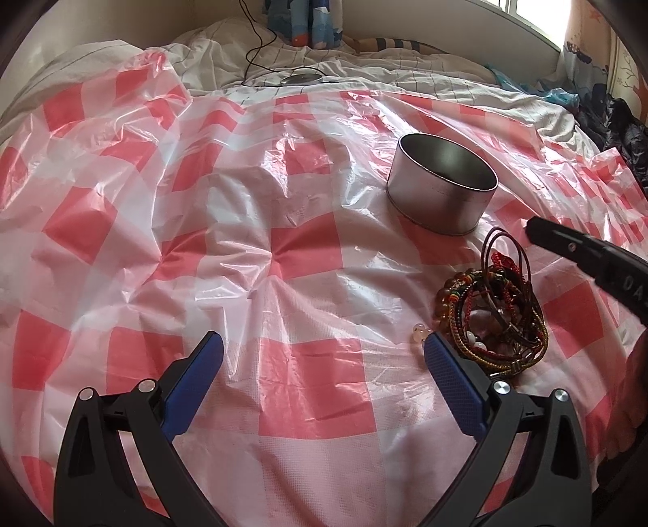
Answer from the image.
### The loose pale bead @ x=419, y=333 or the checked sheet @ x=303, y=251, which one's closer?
loose pale bead

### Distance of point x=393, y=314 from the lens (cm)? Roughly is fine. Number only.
15

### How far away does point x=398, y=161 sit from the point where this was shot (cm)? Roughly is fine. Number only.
19

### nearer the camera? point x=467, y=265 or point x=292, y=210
point x=467, y=265

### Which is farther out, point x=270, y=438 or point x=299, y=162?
point x=299, y=162

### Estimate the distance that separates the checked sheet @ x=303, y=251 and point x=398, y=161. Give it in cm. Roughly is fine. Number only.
11

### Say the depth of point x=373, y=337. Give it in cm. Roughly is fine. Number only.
14

